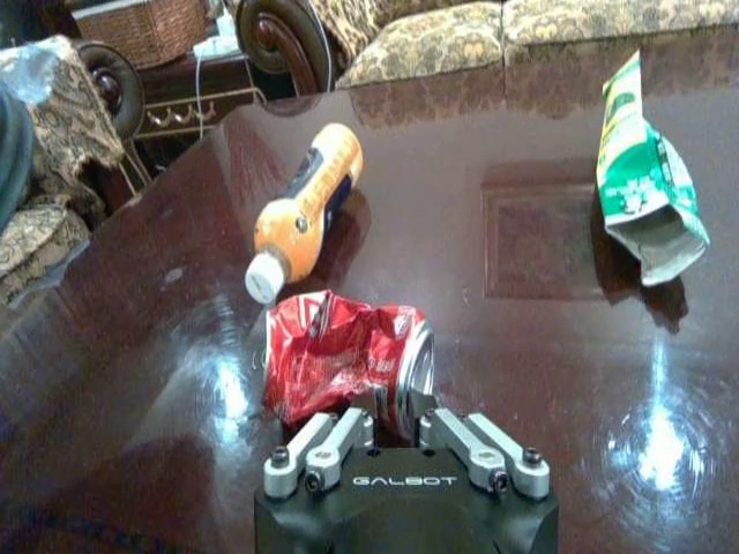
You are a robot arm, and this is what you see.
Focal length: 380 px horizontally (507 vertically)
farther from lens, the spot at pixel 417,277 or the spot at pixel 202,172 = the spot at pixel 202,172
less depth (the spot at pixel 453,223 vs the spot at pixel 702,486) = the spot at pixel 702,486
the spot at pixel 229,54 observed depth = 135.0 cm
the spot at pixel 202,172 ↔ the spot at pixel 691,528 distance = 67.3 cm
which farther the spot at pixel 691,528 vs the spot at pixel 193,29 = the spot at pixel 193,29
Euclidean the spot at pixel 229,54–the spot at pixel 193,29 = 34.0 cm
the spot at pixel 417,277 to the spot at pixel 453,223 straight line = 7.4 cm
